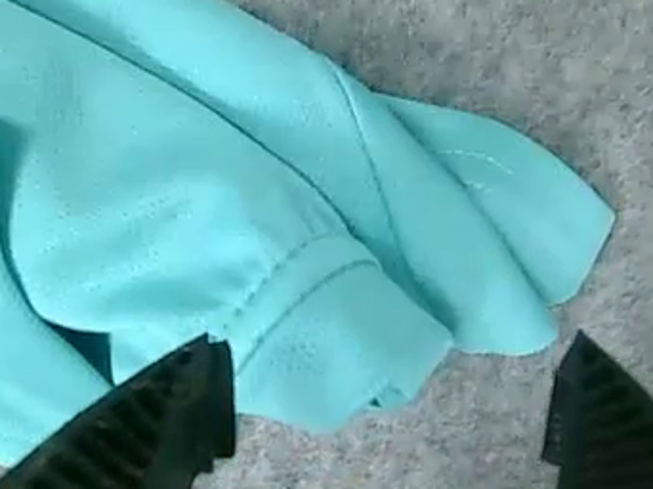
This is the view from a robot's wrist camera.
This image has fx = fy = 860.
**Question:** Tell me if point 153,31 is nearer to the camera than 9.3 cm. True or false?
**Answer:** False

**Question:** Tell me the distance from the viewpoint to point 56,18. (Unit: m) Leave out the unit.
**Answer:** 0.16

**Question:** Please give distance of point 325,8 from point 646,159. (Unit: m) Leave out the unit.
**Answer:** 0.08

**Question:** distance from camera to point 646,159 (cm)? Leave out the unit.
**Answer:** 19

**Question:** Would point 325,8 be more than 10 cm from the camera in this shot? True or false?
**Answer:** True

